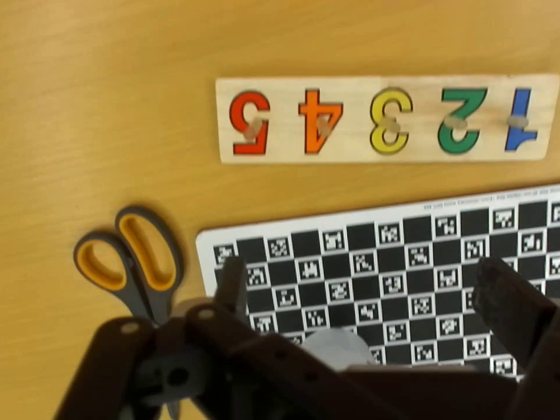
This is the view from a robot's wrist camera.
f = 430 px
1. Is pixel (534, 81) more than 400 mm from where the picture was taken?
no
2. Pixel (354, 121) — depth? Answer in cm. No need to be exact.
28
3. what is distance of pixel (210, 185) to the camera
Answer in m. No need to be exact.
0.30
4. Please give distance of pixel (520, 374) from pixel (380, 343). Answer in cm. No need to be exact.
11
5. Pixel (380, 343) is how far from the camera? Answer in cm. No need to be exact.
33
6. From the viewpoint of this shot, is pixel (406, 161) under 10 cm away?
no
